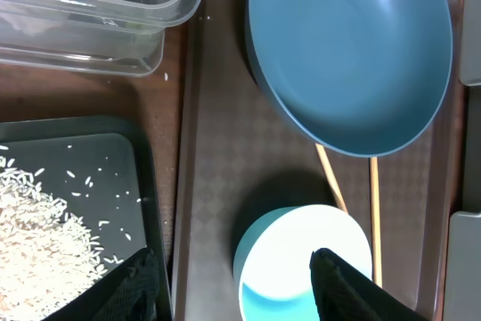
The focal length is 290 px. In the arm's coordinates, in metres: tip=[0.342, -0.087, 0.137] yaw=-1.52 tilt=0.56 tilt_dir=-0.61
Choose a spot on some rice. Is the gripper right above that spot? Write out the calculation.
Rice: at (23, 266)
Going straight down, the gripper lands at: (166, 199)
Offset right in the picture ~ -0.094 m
Offset up in the picture ~ -0.038 m
Picture right, in the arm's axes = (cos(yaw), sin(yaw)) = (cos(-1.52), sin(-1.52)) = (0.051, -0.999)
Picture up, in the arm's axes = (-sin(yaw), cos(yaw)) = (0.999, 0.051)
Move = offset right * picture right + offset up * picture up = -0.094 * (0.051, -0.999) + (-0.038) * (0.999, 0.051) = (-0.043, 0.092) m
Target = tip + move = (0.342, -0.087) + (-0.043, 0.092) = (0.299, 0.005) m
Length of the move = sqrt((-0.043)**2 + 0.092**2) = 0.102 m
Lined up (within 0.02 m)? 0.102 >= 0.02, so no
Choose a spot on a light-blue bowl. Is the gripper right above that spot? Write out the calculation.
Light-blue bowl: at (350, 57)
Going straight down, the gripper lands at: (166, 199)
Offset right in the picture ~ 0.173 m
Offset up in the picture ~ 0.130 m
Picture right, in the arm's axes = (cos(yaw), sin(yaw)) = (cos(-1.52), sin(-1.52)) = (0.051, -0.999)
Picture up, in the arm's axes = (-sin(yaw), cos(yaw)) = (0.999, 0.051)
Move = offset right * picture right + offset up * picture up = 0.173 * (0.051, -0.999) + 0.130 * (0.999, 0.051) = (0.139, -0.166) m
Target = tip + move = (0.342, -0.087) + (0.139, -0.166) = (0.481, -0.253) m
Length of the move = sqrt(0.139**2 + (-0.166)**2) = 0.217 m
Lined up (within 0.02 m)? 0.217 >= 0.02, so no
